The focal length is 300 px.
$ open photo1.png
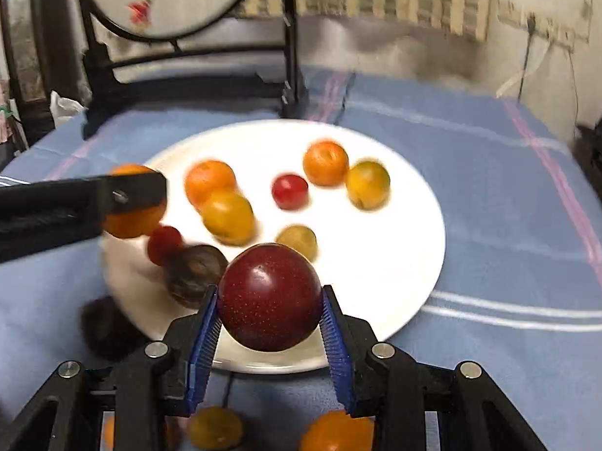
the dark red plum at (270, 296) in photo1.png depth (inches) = 3.9
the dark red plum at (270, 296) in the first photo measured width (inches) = 1.5
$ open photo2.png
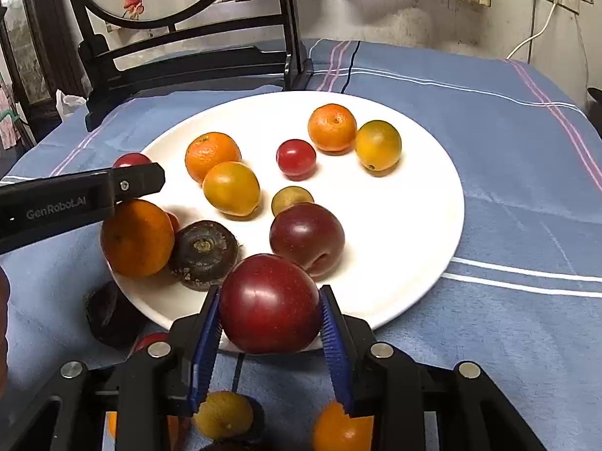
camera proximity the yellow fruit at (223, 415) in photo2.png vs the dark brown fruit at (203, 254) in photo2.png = yellow fruit
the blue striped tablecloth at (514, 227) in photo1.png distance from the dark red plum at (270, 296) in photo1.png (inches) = 10.4
